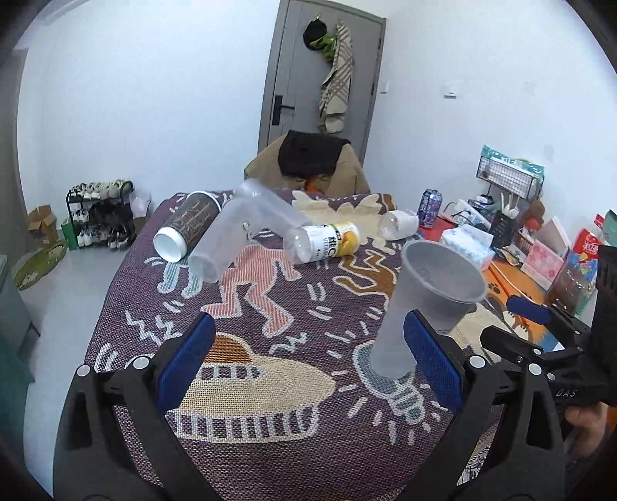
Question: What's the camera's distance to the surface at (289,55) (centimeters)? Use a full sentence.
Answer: From the lens, the surface at (289,55) is about 130.9 cm away.

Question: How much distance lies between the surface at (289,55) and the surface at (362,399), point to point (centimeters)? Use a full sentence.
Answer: The real-world distance between the surface at (289,55) and the surface at (362,399) is approximately 191.2 cm.

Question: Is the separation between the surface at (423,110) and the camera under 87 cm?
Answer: No

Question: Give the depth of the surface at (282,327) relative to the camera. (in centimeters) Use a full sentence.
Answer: From where the picture was taken, the surface at (282,327) is about 28.8 cm away.

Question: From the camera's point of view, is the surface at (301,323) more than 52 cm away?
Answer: No

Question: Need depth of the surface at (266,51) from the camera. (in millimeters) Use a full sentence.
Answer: Looking through the camera, the surface at (266,51) is about 1259 mm away.

